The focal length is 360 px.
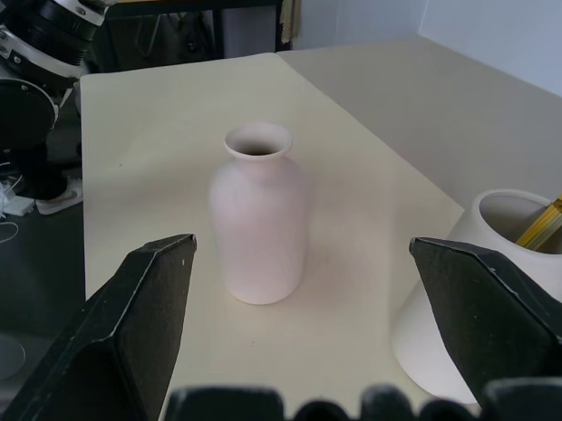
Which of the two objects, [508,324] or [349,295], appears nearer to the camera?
[508,324]

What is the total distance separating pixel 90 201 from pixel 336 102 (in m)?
0.417

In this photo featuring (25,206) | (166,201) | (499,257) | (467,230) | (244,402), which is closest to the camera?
(244,402)

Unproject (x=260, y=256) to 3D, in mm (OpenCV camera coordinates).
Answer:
(-15, 34, 265)

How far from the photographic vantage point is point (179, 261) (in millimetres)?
90

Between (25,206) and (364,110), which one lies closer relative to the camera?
(364,110)

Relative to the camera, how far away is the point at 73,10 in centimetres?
27.0

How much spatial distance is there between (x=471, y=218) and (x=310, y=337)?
15.1cm

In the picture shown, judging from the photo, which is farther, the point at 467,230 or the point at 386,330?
the point at 386,330

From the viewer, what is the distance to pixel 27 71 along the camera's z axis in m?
0.276

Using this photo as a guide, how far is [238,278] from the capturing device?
286 millimetres

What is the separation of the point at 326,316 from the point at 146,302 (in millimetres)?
247

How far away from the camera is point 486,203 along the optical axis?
0.692 ft

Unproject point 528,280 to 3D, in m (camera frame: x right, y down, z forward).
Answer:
(0.048, 0.014, 0.070)

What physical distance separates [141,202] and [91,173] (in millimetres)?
95

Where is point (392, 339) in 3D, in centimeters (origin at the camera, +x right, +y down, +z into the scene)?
(8.4, 9.8, 27.0)

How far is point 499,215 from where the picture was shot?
0.214m

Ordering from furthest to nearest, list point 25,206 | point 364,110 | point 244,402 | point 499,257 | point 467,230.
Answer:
1. point 25,206
2. point 364,110
3. point 467,230
4. point 499,257
5. point 244,402

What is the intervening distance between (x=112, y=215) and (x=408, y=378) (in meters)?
0.318

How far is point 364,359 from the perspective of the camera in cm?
26.8

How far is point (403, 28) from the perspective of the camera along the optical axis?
2.933 feet

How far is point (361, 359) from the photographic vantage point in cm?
26.8

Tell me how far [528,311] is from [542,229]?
0.169m
